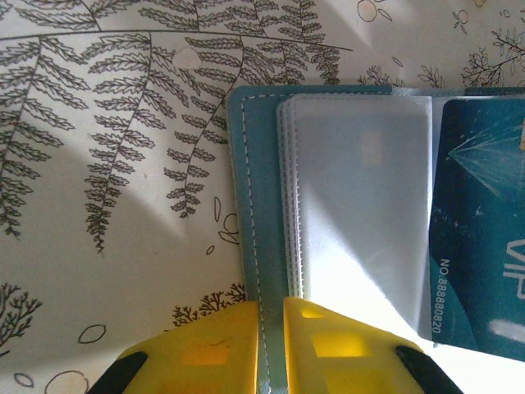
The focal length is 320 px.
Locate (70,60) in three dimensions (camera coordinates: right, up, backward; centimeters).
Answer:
(-4.6, 3.2, -7.5)

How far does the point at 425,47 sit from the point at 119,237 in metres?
0.13

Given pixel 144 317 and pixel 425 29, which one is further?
pixel 425 29

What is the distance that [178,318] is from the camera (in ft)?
0.29

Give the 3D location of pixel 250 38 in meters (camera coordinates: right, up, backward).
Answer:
(-0.005, 0.047, -0.093)

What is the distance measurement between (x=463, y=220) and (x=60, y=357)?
0.416ft

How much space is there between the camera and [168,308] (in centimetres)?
8.7

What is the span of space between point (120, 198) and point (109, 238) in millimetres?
10

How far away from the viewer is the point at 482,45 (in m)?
0.14

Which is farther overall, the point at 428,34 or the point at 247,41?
the point at 428,34

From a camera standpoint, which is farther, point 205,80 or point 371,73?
point 371,73

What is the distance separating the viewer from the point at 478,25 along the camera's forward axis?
0.446 ft

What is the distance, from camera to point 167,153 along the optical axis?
85 millimetres

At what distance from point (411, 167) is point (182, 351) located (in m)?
0.09

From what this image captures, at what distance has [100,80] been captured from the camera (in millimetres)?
78

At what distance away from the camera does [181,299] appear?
0.09m

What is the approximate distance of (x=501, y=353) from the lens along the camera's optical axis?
112 millimetres
